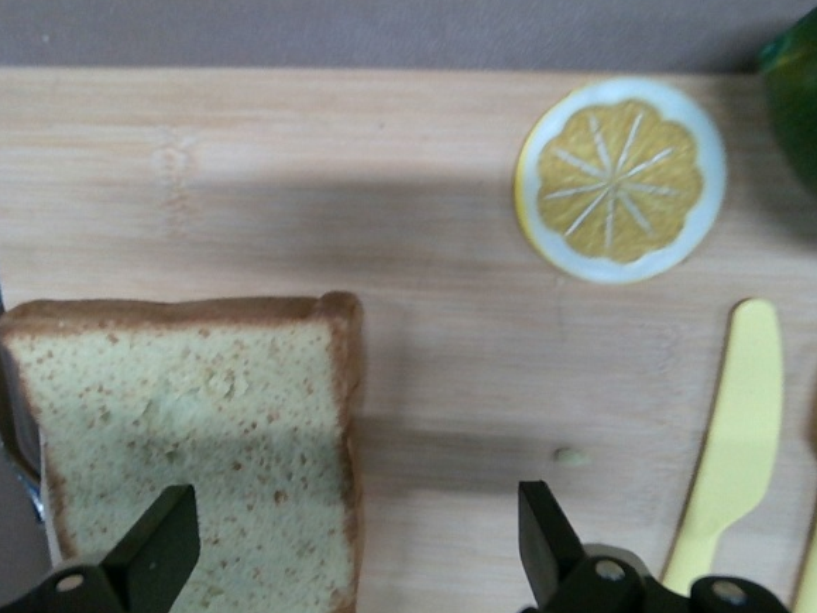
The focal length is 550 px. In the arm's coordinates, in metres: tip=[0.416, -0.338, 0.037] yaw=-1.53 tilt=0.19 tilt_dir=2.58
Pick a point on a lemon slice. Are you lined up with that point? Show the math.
Lemon slice: pixel (620, 180)
Spot straight below the gripper: (372, 440)
Error right in the image ≈ 0.074 m
Error up in the image ≈ 0.089 m
Image right, in the arm's axes = (cos(yaw), sin(yaw)) = (cos(-1.53), sin(-1.53)) = (0.041, -0.999)
Image up, in the arm's axes = (-sin(yaw), cos(yaw)) = (0.999, 0.041)
Move = error right * image right + error up * image up = 0.074 * (0.041, -0.999) + 0.089 * (0.999, 0.041) = (0.092, -0.070) m
Target = tip + move = (0.416, -0.338) + (0.092, -0.070) = (0.508, -0.408) m
Distance to move = sqrt(0.092^2 + (-0.070)^2) = 0.116 m
Lined up (within 0.02 m)? 0.116 >= 0.02, so no
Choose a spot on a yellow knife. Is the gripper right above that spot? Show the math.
Yellow knife: pixel (728, 431)
Spot straight below the gripper: (372, 440)
Error right in the image ≈ 0.116 m
Error up in the image ≈ 0.010 m
Image right, in the arm's axes = (cos(yaw), sin(yaw)) = (cos(-1.53), sin(-1.53)) = (0.041, -0.999)
Image up, in the arm's axes = (-sin(yaw), cos(yaw)) = (0.999, 0.041)
Move = error right * image right + error up * image up = 0.116 * (0.041, -0.999) + 0.010 * (0.999, 0.041) = (0.015, -0.115) m
Target = tip + move = (0.416, -0.338) + (0.015, -0.115) = (0.431, -0.453) m
Distance to move = sqrt(0.015^2 + (-0.115)^2) = 0.116 m
Lined up (within 0.02 m)? 0.116 >= 0.02, so no
